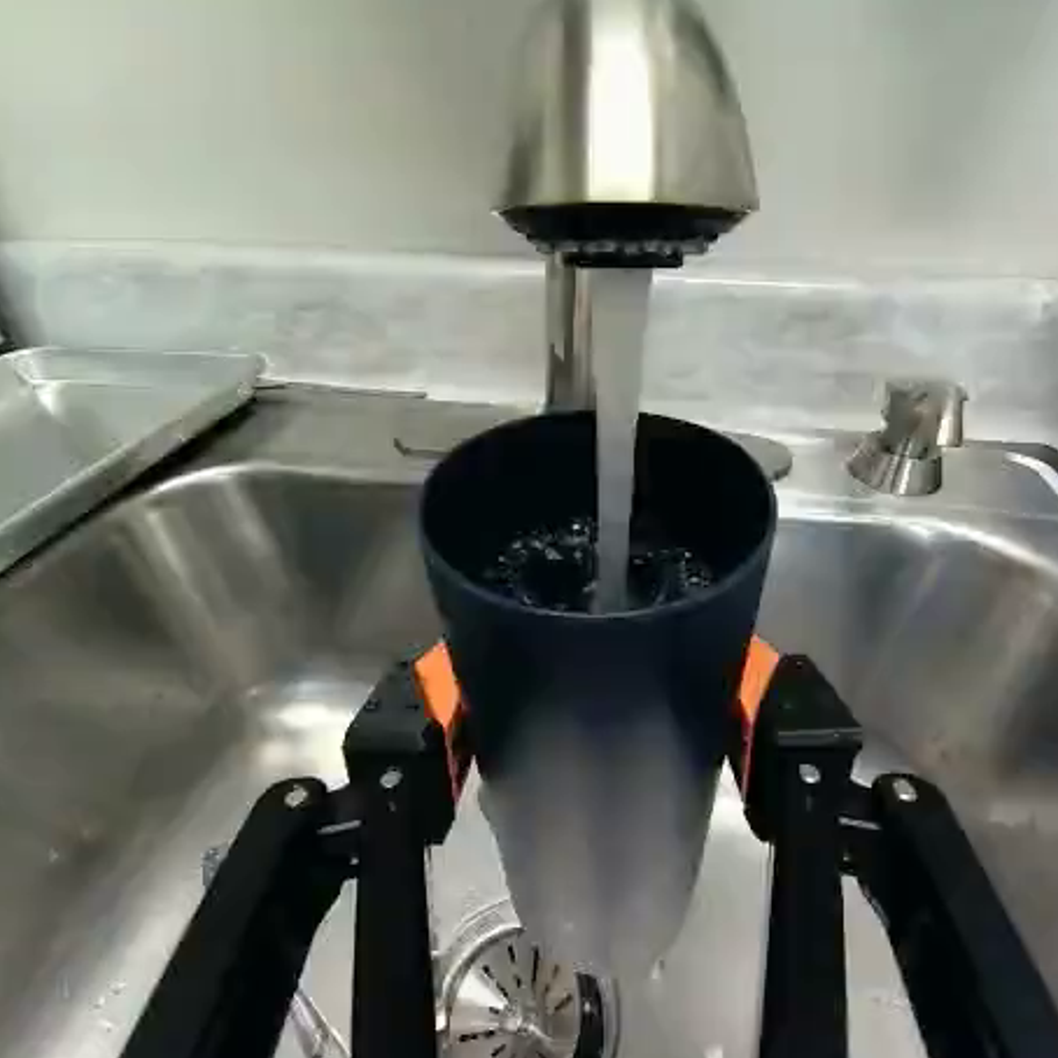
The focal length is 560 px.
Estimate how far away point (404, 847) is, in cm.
10.8
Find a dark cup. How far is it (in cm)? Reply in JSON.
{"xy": [602, 711], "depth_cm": 9.4}
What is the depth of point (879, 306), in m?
0.36
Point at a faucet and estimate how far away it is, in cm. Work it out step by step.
Pixel: (896, 460)
Endpoints: (886, 490), (939, 380)
Size in pixels = √((939 − 886)² + (490 − 380)²) = 122 px
True size ≈ 6.6 cm
Distance from the camera = focal length × true size / size in pixels = 560 × 6.6 / 122 = 30.3 cm
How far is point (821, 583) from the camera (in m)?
0.34
